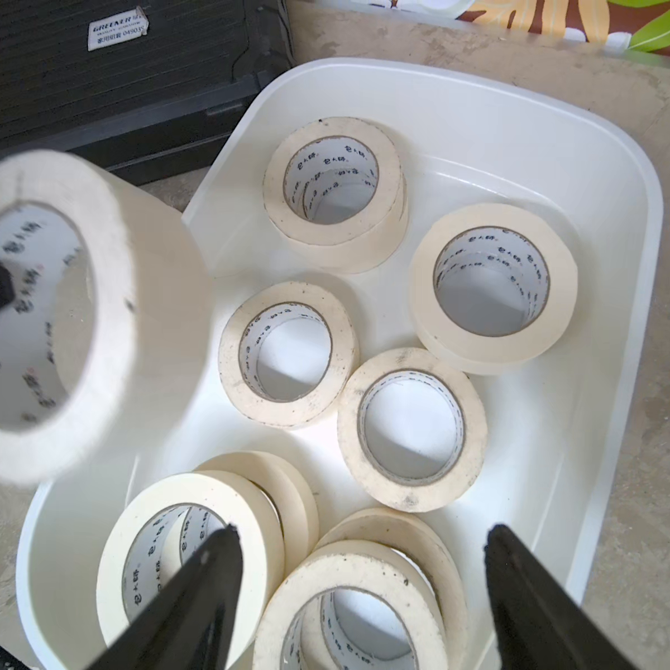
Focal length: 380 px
If this photo were flipped top-to-bottom, on which side would the cream masking-tape roll at (44,207) appear, left or right?
=> left
Which side edge of the image does the cream masking-tape roll at (44,207) fail to be nearer to than the art tape roll at (484,243), right or left?
=> right
